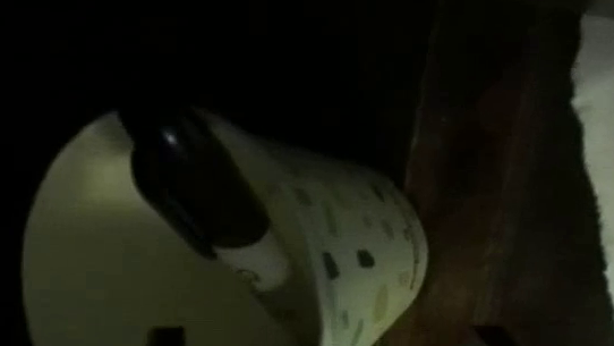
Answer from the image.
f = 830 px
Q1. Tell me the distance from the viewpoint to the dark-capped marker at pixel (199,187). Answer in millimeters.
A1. 176 mm

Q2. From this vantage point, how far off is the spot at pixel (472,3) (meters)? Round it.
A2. 0.27 m

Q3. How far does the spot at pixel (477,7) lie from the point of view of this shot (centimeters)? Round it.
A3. 27 cm

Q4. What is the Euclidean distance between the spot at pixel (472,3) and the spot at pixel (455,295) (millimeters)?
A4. 91 mm

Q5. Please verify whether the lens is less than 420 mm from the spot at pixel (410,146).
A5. Yes

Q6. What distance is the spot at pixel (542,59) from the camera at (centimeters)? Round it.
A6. 27 cm

